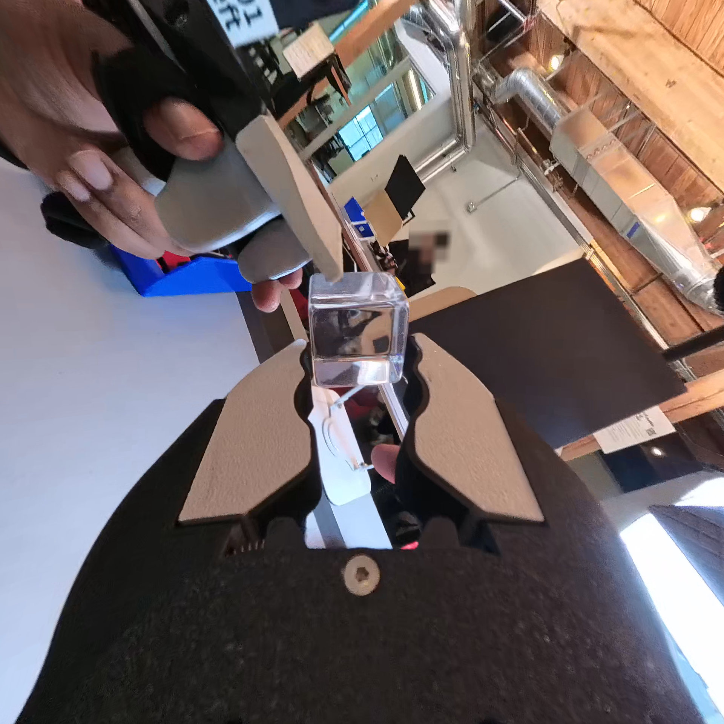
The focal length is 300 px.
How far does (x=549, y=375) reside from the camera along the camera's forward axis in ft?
1.658

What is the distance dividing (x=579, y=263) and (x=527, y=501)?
0.673 m

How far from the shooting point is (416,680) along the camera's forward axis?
39 millimetres

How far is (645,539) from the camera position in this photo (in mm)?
329

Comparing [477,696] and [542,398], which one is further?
[542,398]

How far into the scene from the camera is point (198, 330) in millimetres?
423

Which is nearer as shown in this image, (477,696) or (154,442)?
(477,696)

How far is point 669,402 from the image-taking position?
2091 millimetres

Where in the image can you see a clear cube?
(358,325)

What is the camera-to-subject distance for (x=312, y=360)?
12.4 cm

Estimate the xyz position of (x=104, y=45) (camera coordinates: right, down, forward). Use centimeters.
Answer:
(-9.1, -11.2, 10.8)

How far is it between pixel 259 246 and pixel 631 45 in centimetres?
401.4

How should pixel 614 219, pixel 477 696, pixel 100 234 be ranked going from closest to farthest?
1. pixel 477 696
2. pixel 100 234
3. pixel 614 219

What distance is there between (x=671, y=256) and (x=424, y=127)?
12.590 ft

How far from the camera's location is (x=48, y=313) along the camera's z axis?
0.899 feet

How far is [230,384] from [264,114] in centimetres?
37.7

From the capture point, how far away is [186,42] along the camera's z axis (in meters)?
0.095

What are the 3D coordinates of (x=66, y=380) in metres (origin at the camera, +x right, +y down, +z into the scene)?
(-0.254, 0.016, 0.261)
